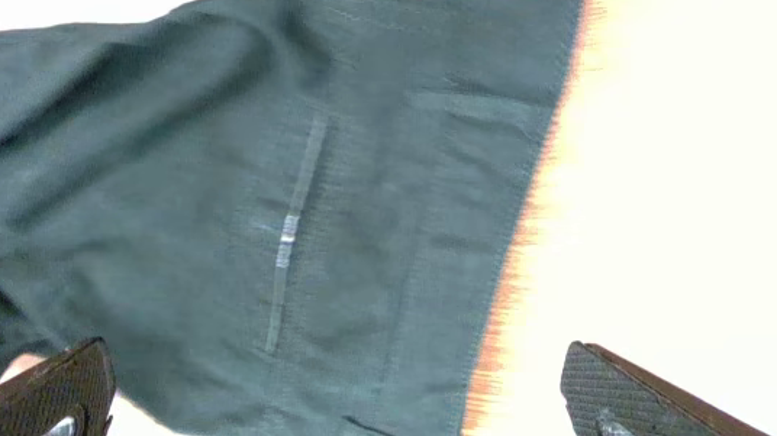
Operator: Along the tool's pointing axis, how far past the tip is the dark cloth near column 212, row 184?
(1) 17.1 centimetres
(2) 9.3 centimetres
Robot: (1)
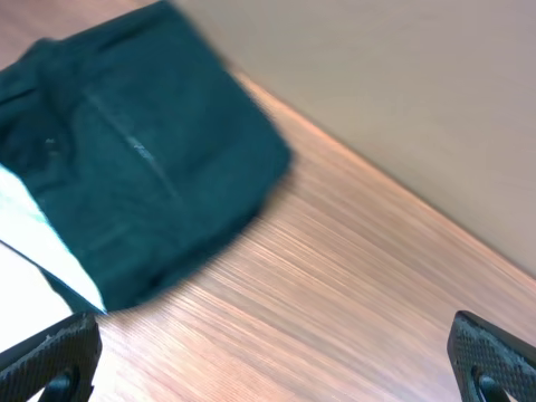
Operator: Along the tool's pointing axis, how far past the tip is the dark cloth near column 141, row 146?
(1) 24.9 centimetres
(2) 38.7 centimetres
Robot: (1)
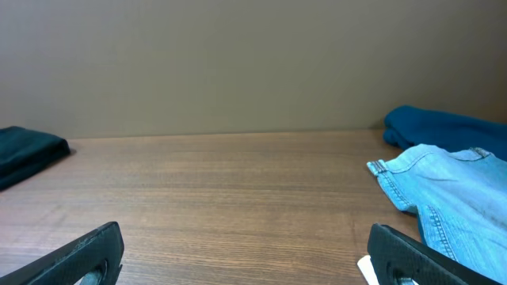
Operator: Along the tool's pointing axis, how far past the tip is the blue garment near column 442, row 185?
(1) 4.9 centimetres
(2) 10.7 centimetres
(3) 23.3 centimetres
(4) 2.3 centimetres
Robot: (3)
